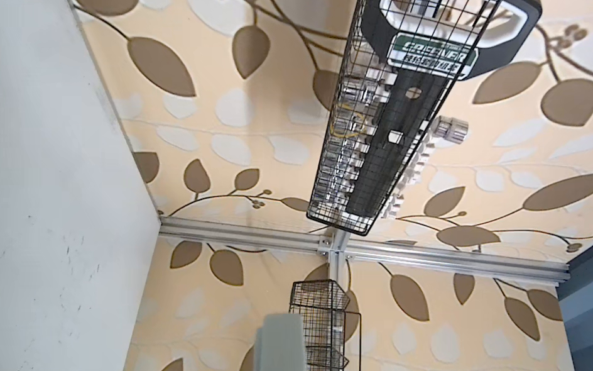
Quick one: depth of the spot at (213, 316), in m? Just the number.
0.895

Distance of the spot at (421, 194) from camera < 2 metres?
yep

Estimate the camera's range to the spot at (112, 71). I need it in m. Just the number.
0.633

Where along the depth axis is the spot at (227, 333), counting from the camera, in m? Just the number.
0.878

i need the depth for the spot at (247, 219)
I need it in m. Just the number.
0.945

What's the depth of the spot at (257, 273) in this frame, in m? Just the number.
0.954

